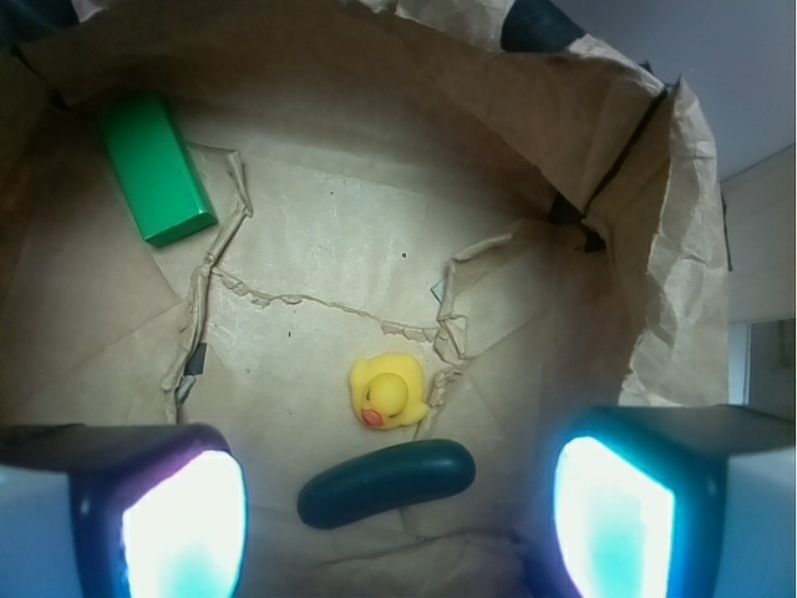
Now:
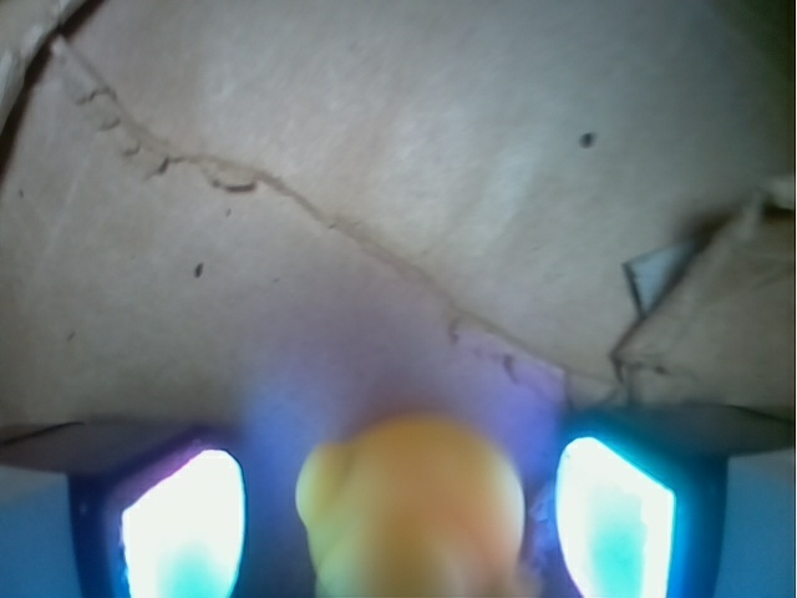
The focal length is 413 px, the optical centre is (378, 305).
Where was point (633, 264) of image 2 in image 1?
[433, 288]
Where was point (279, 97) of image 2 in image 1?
[301, 269]
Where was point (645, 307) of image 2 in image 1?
[441, 300]
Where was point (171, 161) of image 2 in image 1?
[271, 300]
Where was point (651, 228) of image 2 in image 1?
[434, 275]
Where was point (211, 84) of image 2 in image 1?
[277, 271]
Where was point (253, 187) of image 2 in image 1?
[301, 301]
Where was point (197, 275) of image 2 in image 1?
[289, 336]
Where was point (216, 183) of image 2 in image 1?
[288, 303]
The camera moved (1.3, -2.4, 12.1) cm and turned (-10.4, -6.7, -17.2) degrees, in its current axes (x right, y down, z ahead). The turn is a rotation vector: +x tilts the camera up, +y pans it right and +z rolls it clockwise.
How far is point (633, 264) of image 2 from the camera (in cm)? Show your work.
Same point in image 1: (433, 288)
Lens distortion: small
Corrected for the turn = (433, 288) rotated by (10.4, 6.7, 17.2) degrees = (498, 237)
Shift in x = 498 − 633 = -135 px
Pixels from centre = 498 − 378 = 120 px
Depth = (focal length × move right − pixels from centre × move ahead) ÷ shift = (413 × 1.3 − 120 × 12.1) ÷ (-135) = (536.9 − 1452) ÷ (-135) = -915.1 ÷ (-135) = 6.8 cm
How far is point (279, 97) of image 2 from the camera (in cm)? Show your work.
Same point in image 1: (301, 269)
Lens distortion: small
Corrected for the turn = (301, 269) rotated by (10.4, 6.7, 17.2) degrees = (373, 179)
Shift in x = 373 − 279 = 94 px
Pixels from centre = 373 − 378 = -5 px
Depth = (focal length × move right − pixels from centre × move ahead) ÷ shift = (413 × 1.3 − (-5) × 12.1) ÷ 94 = (536.9 − (-60.5)) ÷ 94 = 597.4 ÷ 94 = 6.4 cm
